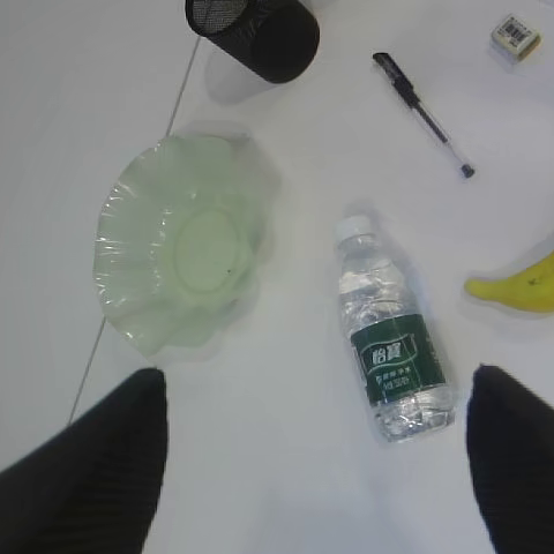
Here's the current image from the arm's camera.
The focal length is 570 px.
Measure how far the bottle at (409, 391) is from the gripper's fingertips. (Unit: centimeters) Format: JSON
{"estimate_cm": 30.2}
